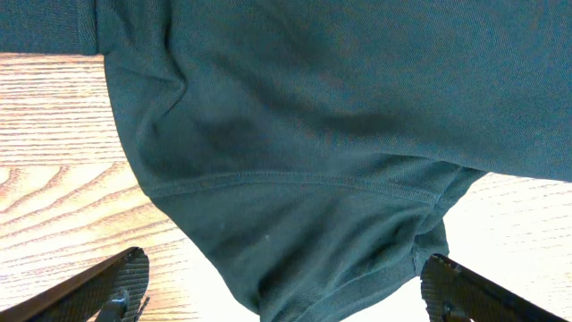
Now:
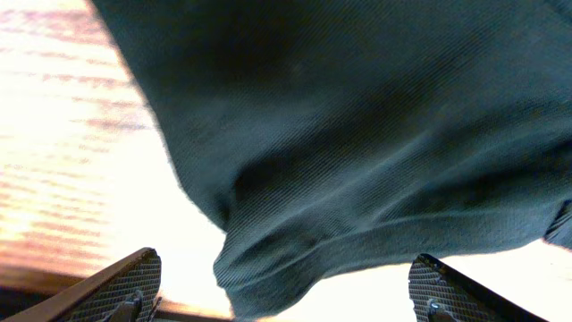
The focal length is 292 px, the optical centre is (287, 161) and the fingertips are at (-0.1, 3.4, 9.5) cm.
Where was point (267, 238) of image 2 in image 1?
[280, 311]
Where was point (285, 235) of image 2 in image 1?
[288, 308]
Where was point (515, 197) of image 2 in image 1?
[391, 254]
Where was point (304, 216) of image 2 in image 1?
[295, 295]
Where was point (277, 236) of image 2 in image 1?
[284, 309]
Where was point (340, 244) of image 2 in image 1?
[321, 306]
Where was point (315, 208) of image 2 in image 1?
[300, 290]
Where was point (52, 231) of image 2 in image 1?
out of view
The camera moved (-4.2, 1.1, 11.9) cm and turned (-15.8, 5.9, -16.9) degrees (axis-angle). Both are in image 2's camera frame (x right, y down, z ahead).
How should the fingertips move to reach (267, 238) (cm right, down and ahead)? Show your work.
Match in image 1: (280, 311)
Lens distortion: small
With the camera's turn undone = (280, 311) rotated by (15.8, -5.9, 16.9) degrees = (223, 210)
Shift in x = 223 − 267 = -44 px
Pixels from centre = 223 − 287 = -64 px
Depth = (focal length × move right − pixels from centre × move ahead) / shift = (292 × (-4.2) − (-64) × 11.9) / (-44) = (-1226.4 − (-761.6)) / (-44) = -464.8 / (-44) = 10.6 cm
Right of the camera = (x − centre x) × depth / focal length = (267 − 287) × 10.6 / 292 = -0.7 cm
Down from the camera = (y − centre y) × depth / focal length = (238 − 161) × 10.6 / 292 = 2.8 cm
Offset = (right, down, depth) − fingertips = (-0.7, 2.8, 10.6) − (-0.1, 3.4, 9.5) = (-0.6, -0.6, 1.1) cm
Between the fingers? maybe
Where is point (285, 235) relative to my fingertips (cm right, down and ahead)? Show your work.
Match in image 1: (288, 308)
Lens distortion: small
With the camera's turn undone = (288, 308) rotated by (15.8, -5.9, 16.9) degrees = (231, 210)
Shift in x = 231 − 285 = -54 px
Pixels from centre = 231 − 287 = -56 px
Depth = (focal length × move right − pixels from centre × move ahead) / shift = (292 × (-4.2) − (-56) × 11.9) / (-54) = (-1226.4 − (-666.4)) / (-54) = -560 / (-54) = 10.4 cm
Right of the camera = (x − centre x) × depth / focal length = (285 − 287) × 10.4 / 292 = -0.1 cm
Down from the camera = (y − centre y) × depth / focal length = (235 − 161) × 10.4 / 292 = 2.6 cm
Offset = (right, down, depth) − fingertips = (-0.1, 2.6, 10.4) − (-0.1, 3.4, 9.5) = (0.0, -0.8, 0.9) cm
Between the fingers? maybe
